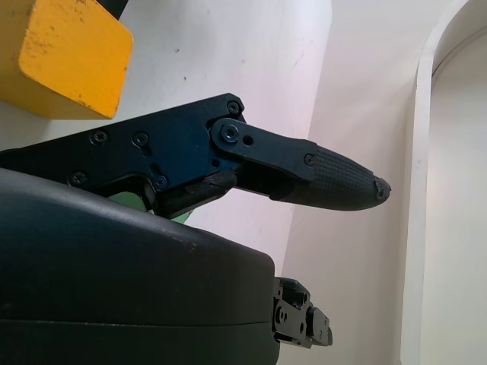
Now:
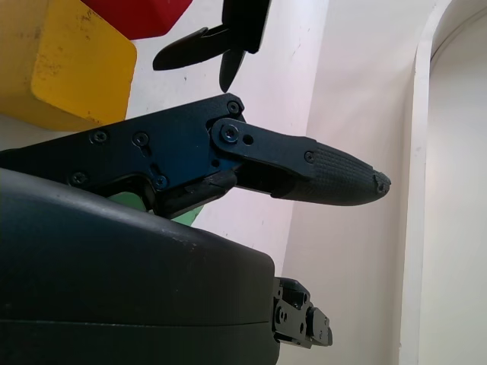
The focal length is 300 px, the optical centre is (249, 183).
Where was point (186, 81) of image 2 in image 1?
[185, 81]
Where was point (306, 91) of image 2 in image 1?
[308, 102]
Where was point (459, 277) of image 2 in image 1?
[460, 293]
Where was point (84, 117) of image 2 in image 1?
[75, 100]
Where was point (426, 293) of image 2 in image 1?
[426, 310]
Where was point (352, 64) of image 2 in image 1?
[355, 77]
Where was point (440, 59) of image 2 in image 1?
[441, 76]
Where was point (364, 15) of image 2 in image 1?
[367, 30]
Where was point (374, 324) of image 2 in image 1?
[372, 339]
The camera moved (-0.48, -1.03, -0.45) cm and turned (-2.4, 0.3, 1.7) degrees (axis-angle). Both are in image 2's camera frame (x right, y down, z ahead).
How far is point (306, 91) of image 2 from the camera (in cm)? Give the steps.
In image 1: (308, 102)
Lens distortion: small
Without the rotation = (308, 102) rotated by (2.4, -0.3, -1.7) degrees = (304, 87)
Shift in y = 87 - 91 = -4 px, too small to triangulate
Depth ≈ 73.5 cm
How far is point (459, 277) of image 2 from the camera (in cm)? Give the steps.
In image 1: (460, 293)
Lens distortion: small
Without the rotation = (460, 293) rotated by (2.4, -0.3, -1.7) degrees = (458, 272)
Shift in y = 272 - 277 = -5 px, too small to triangulate
Depth ≈ 65.3 cm
